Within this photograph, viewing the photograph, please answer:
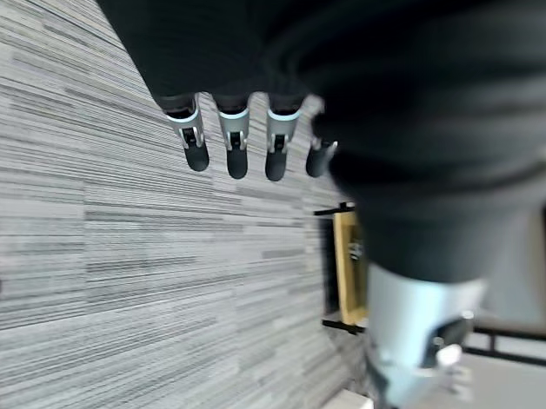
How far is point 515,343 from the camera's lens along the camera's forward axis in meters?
0.978

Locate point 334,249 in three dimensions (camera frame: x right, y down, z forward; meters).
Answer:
(0.322, 0.238, 1.394)

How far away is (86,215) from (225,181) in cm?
39.8

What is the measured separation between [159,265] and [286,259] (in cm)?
52.4

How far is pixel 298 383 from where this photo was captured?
1.067m

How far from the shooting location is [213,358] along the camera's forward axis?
0.783 meters

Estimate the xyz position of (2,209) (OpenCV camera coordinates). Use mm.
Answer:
(-477, 10, 482)

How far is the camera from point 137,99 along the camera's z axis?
69.0 cm

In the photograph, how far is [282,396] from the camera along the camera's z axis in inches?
38.96

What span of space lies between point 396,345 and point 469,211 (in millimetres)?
77

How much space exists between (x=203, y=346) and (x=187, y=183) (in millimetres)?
467

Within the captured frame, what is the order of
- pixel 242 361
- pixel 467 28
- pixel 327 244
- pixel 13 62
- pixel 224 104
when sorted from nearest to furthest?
pixel 467 28
pixel 224 104
pixel 13 62
pixel 242 361
pixel 327 244

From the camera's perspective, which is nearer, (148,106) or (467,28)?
(467,28)

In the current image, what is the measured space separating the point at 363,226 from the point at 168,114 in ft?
0.306

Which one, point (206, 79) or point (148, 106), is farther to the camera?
point (148, 106)

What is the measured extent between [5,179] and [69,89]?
21.8cm

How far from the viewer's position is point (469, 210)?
6.5cm

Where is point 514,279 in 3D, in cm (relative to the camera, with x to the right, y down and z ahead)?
(87.1, 27.0, 94.6)

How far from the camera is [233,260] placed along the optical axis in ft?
2.874

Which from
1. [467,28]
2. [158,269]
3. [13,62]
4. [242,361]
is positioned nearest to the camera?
[467,28]

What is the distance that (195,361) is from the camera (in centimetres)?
73.8

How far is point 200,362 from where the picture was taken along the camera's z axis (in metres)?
0.749

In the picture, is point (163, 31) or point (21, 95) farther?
point (21, 95)
